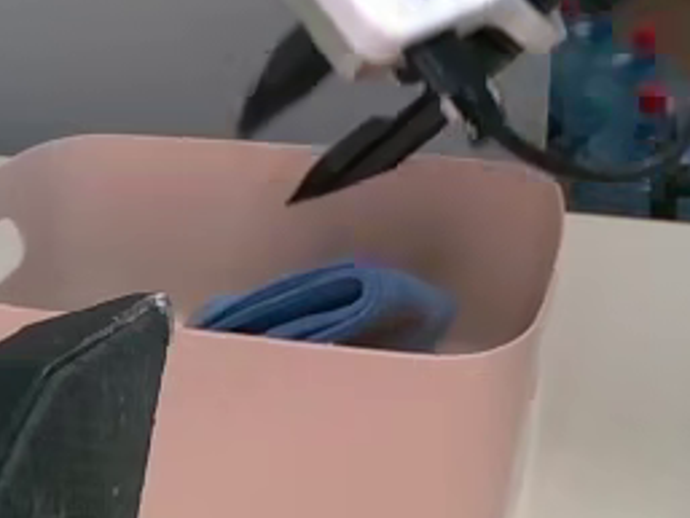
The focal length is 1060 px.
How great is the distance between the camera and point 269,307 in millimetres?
402

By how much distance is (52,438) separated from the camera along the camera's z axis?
7.5 centimetres

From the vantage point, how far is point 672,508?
1.289 ft

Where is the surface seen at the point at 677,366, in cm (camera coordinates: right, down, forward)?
(15.3, 4.9, 48.1)

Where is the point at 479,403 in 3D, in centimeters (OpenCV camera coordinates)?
(4.0, 4.3, 32.1)

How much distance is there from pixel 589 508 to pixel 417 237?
14.2 centimetres

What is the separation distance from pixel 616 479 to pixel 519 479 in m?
0.038

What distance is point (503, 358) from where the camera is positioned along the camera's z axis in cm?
31.5

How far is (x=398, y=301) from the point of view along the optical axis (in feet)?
1.323

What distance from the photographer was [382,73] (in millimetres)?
302

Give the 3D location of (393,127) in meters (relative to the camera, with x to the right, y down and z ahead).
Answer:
(0.017, -0.045, 0.363)

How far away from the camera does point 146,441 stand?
0.096 m

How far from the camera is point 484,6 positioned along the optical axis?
302 millimetres

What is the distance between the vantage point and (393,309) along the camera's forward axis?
0.404 m
